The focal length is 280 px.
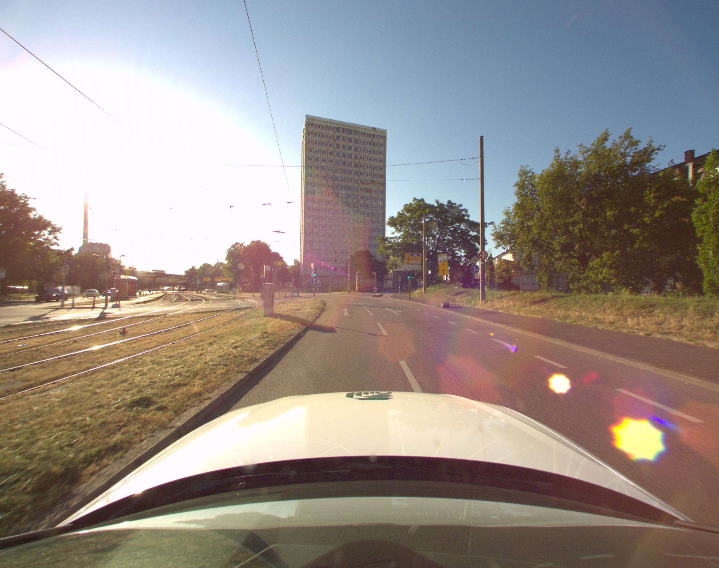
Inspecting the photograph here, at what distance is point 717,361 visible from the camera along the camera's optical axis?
198 inches

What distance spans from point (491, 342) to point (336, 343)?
4.17 meters

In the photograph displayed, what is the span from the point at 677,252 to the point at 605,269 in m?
5.01

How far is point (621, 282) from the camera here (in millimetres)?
16735

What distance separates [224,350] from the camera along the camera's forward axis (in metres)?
6.29

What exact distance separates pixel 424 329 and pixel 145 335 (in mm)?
9042

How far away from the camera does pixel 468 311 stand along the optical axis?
15044 mm

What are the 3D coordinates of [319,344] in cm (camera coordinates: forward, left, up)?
(757, 105, -159)

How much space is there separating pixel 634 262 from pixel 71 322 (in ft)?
94.4

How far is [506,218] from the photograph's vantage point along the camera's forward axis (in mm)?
25027

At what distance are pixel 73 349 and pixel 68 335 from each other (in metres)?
2.99

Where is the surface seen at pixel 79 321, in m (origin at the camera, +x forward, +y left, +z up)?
(12.54, 12.15, -1.62)

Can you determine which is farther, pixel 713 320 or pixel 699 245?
pixel 699 245

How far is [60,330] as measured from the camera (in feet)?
33.1

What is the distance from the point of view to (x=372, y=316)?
46.9ft

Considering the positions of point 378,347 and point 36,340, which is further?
point 36,340

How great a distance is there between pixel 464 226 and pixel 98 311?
50.8 metres

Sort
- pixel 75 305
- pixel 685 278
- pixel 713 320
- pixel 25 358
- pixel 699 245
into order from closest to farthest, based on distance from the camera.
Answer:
pixel 25 358, pixel 713 320, pixel 699 245, pixel 685 278, pixel 75 305

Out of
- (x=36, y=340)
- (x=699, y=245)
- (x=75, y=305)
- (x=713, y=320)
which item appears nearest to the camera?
(x=713, y=320)

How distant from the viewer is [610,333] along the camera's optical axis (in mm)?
7965

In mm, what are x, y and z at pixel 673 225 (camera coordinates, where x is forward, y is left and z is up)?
(16777, -19109, 3487)

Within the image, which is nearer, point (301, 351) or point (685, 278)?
point (301, 351)

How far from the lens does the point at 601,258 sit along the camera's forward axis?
710 inches
